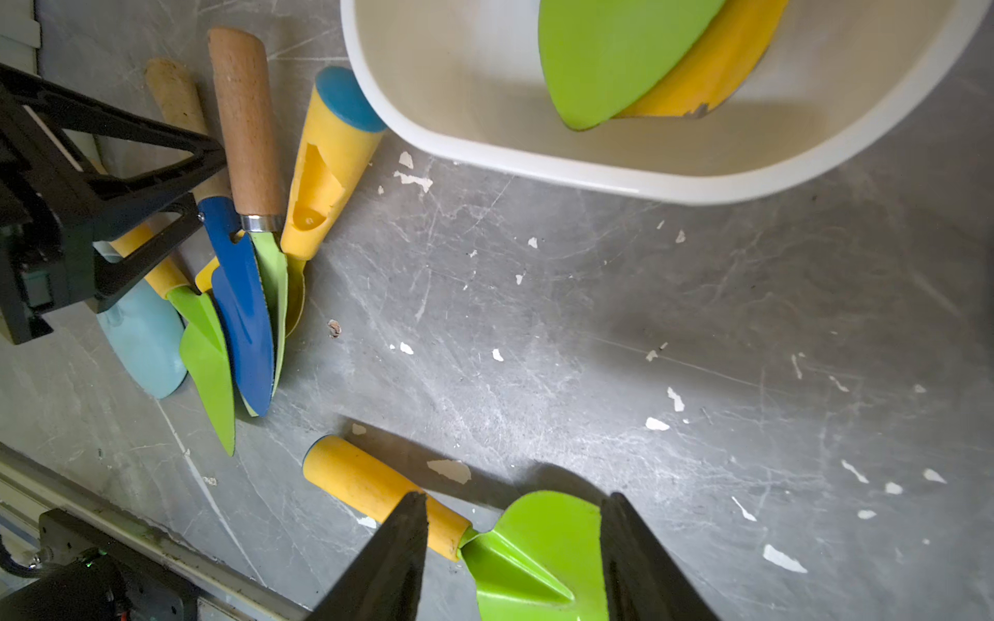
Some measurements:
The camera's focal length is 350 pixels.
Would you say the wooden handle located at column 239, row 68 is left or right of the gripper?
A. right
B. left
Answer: B. left
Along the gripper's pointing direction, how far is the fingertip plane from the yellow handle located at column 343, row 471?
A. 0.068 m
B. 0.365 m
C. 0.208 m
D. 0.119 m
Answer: A. 0.068 m
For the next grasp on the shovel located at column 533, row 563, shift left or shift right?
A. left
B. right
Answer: B. right
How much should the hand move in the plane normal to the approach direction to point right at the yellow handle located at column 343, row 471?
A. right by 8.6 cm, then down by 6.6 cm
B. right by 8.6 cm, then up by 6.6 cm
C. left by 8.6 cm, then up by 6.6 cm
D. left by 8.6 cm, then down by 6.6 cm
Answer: D. left by 8.6 cm, then down by 6.6 cm
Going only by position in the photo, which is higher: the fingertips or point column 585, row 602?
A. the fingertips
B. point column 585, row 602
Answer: A. the fingertips
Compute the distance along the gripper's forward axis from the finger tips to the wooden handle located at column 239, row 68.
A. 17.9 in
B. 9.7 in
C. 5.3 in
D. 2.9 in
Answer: C. 5.3 in
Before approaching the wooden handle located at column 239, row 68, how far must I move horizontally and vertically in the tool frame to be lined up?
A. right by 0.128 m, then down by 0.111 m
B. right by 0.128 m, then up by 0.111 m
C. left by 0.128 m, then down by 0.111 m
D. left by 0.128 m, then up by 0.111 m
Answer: D. left by 0.128 m, then up by 0.111 m
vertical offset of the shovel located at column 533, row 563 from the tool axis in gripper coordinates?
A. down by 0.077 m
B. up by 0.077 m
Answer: A. down by 0.077 m
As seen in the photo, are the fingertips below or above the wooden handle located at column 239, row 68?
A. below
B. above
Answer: A. below
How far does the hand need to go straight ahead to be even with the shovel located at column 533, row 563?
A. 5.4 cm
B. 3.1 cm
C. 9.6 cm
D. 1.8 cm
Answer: B. 3.1 cm
